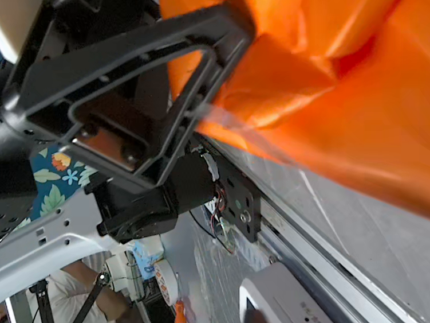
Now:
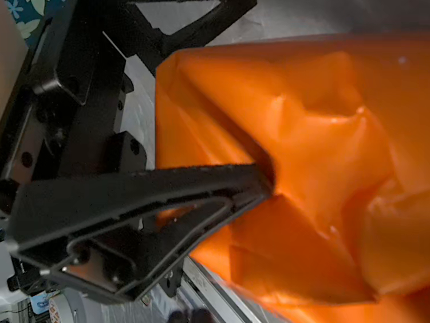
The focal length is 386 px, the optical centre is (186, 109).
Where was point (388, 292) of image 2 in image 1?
[337, 56]
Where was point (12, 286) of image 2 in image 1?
[101, 231]
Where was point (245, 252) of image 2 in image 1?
[232, 96]
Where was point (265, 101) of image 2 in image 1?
out of view
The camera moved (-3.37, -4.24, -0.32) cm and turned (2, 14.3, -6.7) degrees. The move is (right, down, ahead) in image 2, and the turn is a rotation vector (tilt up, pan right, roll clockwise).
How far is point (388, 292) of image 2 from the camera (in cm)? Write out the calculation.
Same point in image 1: (337, 56)
Lens distortion: small, but non-square pixels can throw off triangulation
Depth ~ 8.3 cm
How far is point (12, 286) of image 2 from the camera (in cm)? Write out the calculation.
Same point in image 1: (101, 231)
Lens distortion: small, but non-square pixels can throw off triangulation
Depth ~ 37.2 cm
